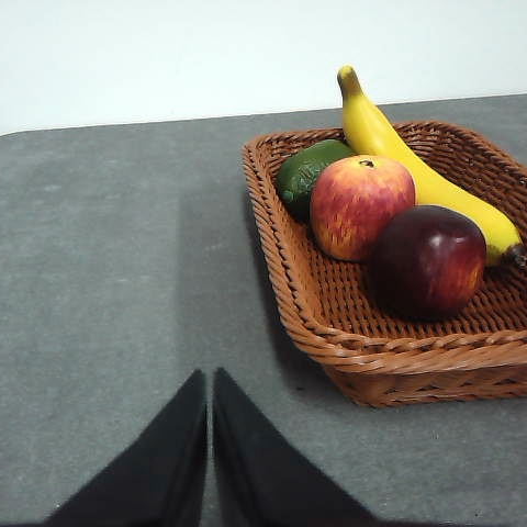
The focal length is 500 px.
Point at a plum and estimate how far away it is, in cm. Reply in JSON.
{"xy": [427, 261], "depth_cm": 26.7}
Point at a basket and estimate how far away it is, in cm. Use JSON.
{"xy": [312, 313], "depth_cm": 23.2}
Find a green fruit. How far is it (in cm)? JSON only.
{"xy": [310, 171], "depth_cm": 38.3}
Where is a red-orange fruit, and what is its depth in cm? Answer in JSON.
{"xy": [360, 205], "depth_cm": 31.9}
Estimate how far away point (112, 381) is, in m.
0.286
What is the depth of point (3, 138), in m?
0.689
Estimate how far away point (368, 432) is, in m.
0.247
